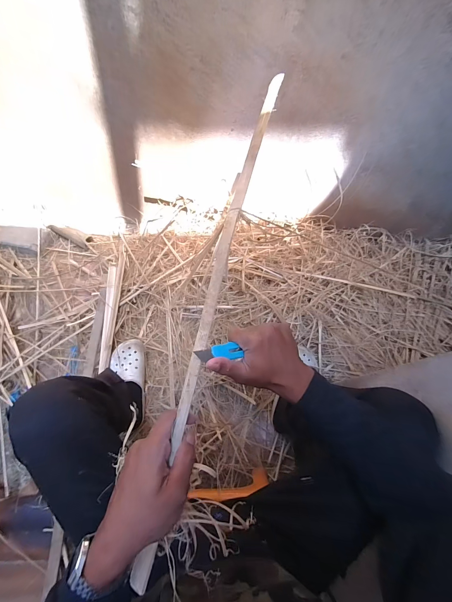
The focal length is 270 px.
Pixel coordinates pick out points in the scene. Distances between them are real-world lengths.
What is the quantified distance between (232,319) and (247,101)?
587 millimetres

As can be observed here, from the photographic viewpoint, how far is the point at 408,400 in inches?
17.39

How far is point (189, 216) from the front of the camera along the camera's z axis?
3.330 ft

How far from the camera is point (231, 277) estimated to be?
880 millimetres

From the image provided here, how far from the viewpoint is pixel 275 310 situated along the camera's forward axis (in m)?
0.87

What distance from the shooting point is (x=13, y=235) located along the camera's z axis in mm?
982

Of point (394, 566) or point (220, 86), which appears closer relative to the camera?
point (394, 566)

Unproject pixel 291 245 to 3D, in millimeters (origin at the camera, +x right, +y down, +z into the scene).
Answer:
(223, -189, 948)

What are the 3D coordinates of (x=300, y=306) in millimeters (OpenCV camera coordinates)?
(245, 20, 898)

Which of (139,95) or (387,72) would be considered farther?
(139,95)

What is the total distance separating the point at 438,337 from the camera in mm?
894

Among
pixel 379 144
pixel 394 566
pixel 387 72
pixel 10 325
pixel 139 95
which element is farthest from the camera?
pixel 10 325

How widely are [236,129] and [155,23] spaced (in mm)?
266

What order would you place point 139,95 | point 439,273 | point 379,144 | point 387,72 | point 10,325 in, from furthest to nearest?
point 439,273, point 10,325, point 379,144, point 139,95, point 387,72

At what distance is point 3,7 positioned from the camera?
59.0 centimetres

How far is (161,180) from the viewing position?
0.89 m

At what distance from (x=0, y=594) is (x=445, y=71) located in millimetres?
1532

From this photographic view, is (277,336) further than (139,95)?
No

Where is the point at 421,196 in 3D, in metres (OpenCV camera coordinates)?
(0.605, -0.323, 0.879)

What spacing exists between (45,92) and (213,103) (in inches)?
19.75

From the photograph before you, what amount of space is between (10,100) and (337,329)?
1.17 metres

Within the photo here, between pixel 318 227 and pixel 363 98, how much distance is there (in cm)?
37.3

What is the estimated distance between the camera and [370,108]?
65.8 cm
